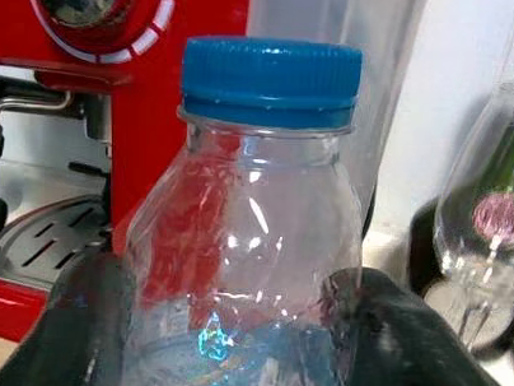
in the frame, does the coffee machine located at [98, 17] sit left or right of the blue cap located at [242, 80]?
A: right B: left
B
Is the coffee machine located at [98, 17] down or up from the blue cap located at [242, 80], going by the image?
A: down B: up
B
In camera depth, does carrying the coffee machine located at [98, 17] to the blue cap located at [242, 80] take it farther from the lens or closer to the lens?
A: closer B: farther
A
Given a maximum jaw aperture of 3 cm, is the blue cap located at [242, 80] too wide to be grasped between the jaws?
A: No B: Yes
A
